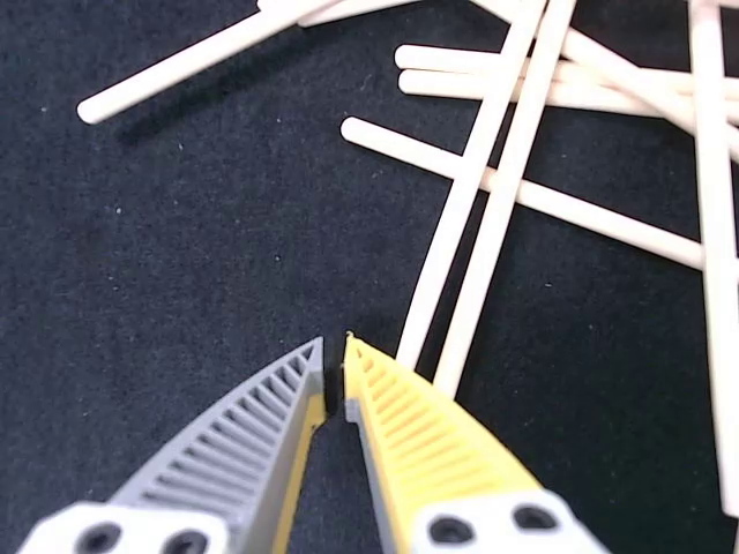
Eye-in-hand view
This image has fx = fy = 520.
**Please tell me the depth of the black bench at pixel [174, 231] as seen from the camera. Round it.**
14 cm.

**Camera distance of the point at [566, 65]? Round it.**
It's 13 cm away.

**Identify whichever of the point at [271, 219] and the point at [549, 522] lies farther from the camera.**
Probably the point at [271, 219].

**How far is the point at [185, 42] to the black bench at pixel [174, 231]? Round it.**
The distance is about 5 cm.

